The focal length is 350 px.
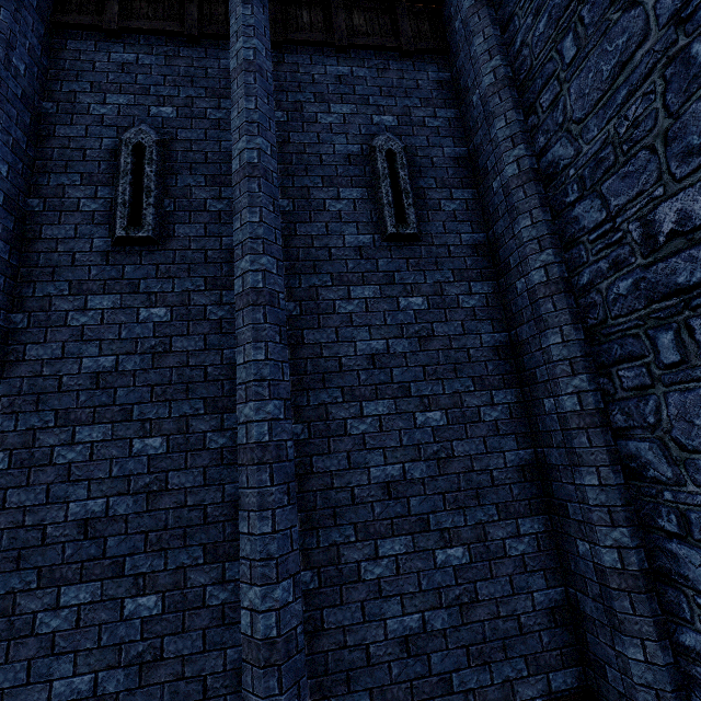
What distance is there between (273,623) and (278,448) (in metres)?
1.35

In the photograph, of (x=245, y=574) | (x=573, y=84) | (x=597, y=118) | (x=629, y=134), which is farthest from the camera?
(x=573, y=84)

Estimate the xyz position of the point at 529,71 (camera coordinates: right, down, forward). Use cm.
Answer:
(230, -358, 450)

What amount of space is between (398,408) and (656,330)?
257cm

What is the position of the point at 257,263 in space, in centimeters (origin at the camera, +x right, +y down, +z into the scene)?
(-94, -89, 358)

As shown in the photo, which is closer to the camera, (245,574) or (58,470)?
(245,574)

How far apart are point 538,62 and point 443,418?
14.9ft

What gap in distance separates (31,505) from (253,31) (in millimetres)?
5923

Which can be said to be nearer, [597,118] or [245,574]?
[245,574]

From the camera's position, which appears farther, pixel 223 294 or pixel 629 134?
pixel 223 294

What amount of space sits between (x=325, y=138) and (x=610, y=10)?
3353mm

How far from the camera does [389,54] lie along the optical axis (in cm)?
572

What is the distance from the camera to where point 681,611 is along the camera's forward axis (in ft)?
10.0

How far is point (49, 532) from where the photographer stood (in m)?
3.44

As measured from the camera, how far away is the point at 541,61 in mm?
4281

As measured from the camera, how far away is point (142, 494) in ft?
11.9

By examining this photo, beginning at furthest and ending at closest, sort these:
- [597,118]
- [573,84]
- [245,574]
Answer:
[573,84] → [597,118] → [245,574]

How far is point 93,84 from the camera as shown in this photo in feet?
15.9

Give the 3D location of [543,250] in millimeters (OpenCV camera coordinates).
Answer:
(2288, -1186, 4148)

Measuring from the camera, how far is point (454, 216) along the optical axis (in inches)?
199

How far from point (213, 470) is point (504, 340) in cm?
390

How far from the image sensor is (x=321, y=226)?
15.5 feet

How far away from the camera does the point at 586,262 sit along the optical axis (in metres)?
3.82
